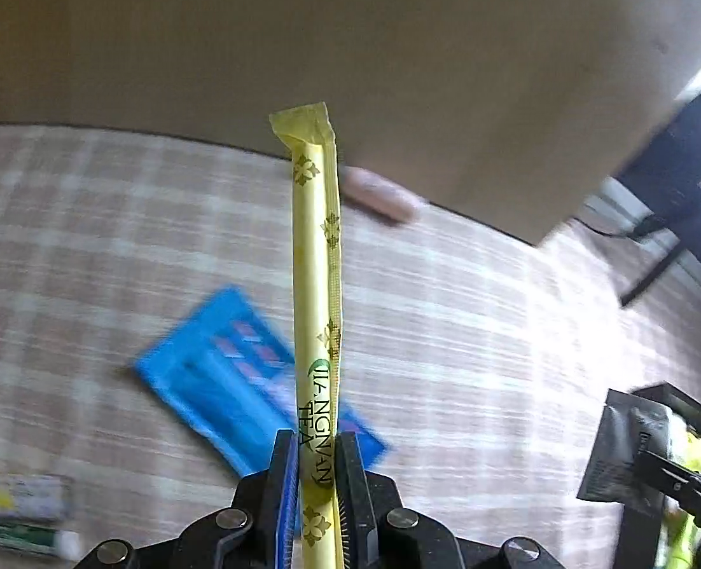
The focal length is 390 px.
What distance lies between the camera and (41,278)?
5.61 inches

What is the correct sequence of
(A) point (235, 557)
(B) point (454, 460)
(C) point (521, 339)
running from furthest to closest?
(C) point (521, 339)
(B) point (454, 460)
(A) point (235, 557)

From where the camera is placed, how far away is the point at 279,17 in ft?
0.605

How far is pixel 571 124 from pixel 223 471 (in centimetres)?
30.2

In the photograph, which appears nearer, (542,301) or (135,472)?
(135,472)

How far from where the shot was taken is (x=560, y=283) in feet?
0.905

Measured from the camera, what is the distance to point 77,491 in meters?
0.115

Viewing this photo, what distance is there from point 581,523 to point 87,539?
301mm

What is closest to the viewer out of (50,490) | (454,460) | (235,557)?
(235,557)

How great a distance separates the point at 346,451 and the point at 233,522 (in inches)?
1.56

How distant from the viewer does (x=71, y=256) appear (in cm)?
15.2

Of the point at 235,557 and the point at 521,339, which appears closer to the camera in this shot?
the point at 235,557

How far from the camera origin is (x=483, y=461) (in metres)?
0.192

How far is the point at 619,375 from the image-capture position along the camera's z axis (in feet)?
0.900

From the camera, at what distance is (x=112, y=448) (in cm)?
12.9

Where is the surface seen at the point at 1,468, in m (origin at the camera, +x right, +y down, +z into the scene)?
(-0.150, 0.073, 0.103)

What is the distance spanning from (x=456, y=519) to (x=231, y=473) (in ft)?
0.391

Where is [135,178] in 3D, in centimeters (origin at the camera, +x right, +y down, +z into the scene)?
(-11.1, -5.9, 18.0)

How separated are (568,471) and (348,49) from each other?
0.302 m

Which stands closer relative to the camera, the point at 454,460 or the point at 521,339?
the point at 454,460

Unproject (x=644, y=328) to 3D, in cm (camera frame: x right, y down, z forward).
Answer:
(30.9, 3.3, 32.3)

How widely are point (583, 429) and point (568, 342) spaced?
6.5 cm

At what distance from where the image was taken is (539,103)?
0.735ft
